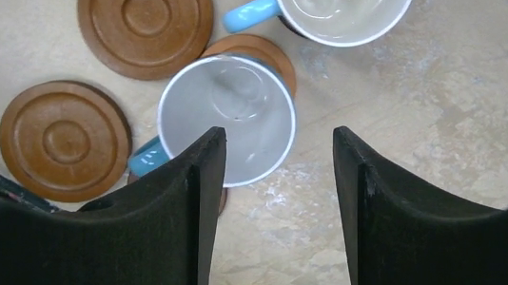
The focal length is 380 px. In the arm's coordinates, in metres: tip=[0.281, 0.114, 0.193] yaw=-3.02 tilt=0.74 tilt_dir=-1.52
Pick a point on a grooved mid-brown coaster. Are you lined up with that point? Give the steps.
Grooved mid-brown coaster: pixel (146, 2)
Spot straight below the gripper: (269, 82)
Error right in the picture ≈ -0.102 m
Error up in the picture ≈ 0.066 m
Picture right, in the arm's axes = (cos(yaw), sin(yaw)) = (cos(-3.02), sin(-3.02)) = (-0.993, -0.121)
Picture up, in the arm's axes = (-sin(yaw), cos(yaw)) = (0.121, -0.993)
Move = error right * picture right + error up * picture up = -0.102 * (-0.993, -0.121) + 0.066 * (0.121, -0.993) = (0.109, -0.053) m
New position = tip + move = (0.281, 0.114) + (0.109, -0.053) = (0.390, 0.061) m
Distance to move = sqrt(0.109^2 + (-0.053)^2) = 0.121 m
Lined up (within 0.02 m)? 0.121 >= 0.02, so no
